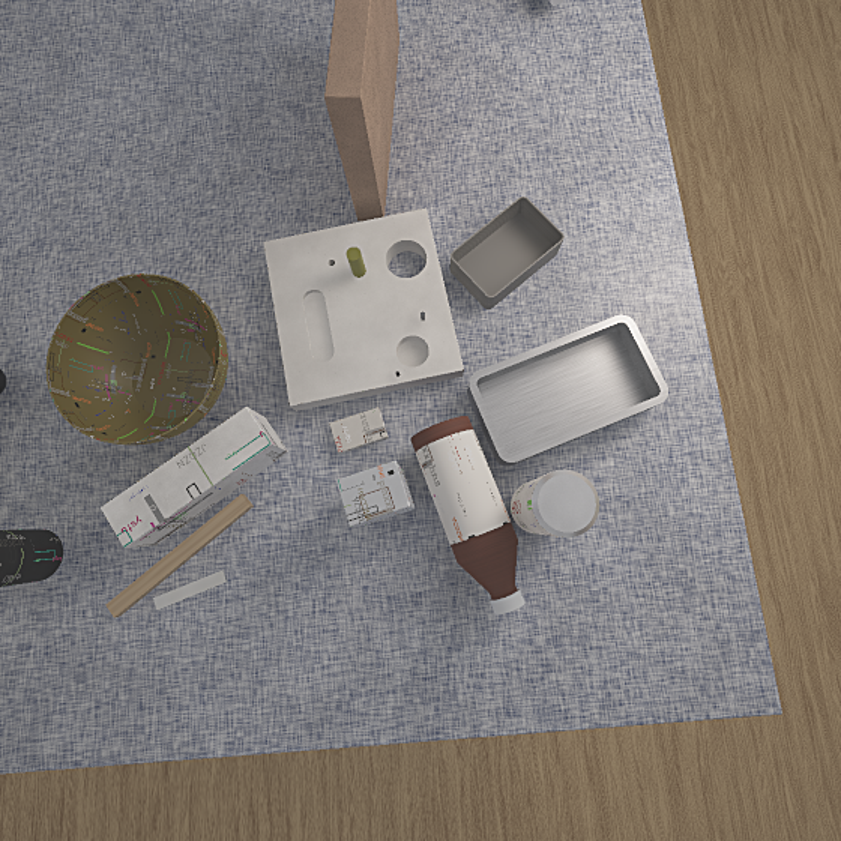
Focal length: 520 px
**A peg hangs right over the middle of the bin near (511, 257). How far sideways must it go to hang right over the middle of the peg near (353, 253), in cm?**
16.2 cm

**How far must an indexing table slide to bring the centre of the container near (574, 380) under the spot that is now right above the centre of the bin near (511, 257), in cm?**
16.7 cm

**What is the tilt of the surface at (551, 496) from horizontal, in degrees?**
0 deg

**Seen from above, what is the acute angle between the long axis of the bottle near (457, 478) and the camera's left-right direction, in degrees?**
69 deg

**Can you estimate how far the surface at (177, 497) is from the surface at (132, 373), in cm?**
17.3 cm

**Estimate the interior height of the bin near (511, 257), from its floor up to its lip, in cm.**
3.0 cm

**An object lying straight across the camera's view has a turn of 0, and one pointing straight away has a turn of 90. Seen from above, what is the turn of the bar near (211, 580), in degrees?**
22 deg

